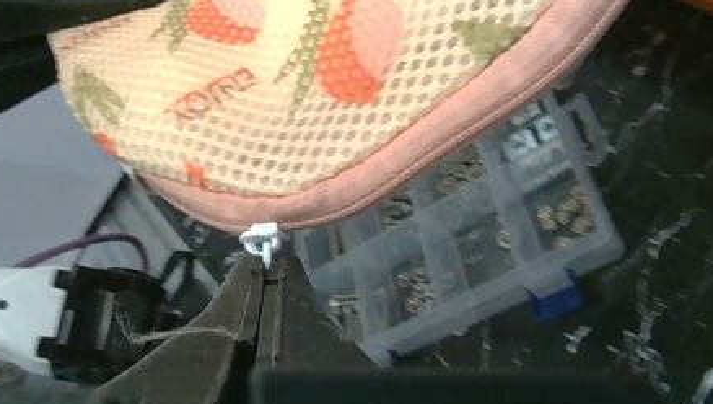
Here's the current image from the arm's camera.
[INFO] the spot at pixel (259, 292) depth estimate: 11.8 centimetres
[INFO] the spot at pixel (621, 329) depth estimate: 37.6 centimetres
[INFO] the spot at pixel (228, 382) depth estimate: 7.9 centimetres
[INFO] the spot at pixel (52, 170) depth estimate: 72.4 centimetres
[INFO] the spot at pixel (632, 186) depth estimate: 40.2 centimetres
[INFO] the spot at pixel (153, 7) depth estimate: 18.9 centimetres
